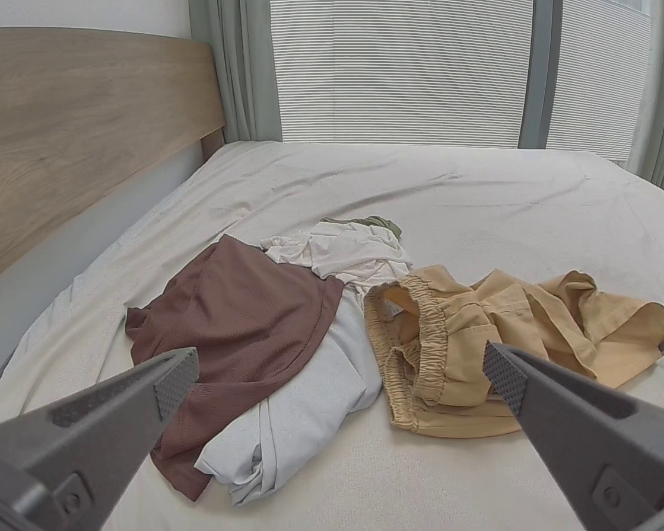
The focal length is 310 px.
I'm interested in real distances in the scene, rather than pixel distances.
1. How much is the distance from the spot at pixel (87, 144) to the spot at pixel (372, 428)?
Going straight from the spot at pixel (87, 144) to the spot at pixel (372, 428) covers 0.748 m.
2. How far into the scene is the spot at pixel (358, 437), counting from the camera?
The camera is separated from the spot at pixel (358, 437) by 0.333 m.
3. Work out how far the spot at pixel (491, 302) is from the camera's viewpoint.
The spot at pixel (491, 302) lies at roughly 0.365 m from the camera.
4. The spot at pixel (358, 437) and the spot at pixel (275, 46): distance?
Measured point to point, the spot at pixel (358, 437) and the spot at pixel (275, 46) are 1.498 m apart.
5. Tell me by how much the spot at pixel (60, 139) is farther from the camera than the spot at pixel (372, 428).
The camera's distance to the spot at pixel (60, 139) is greater than its distance to the spot at pixel (372, 428) by 0.109 m.
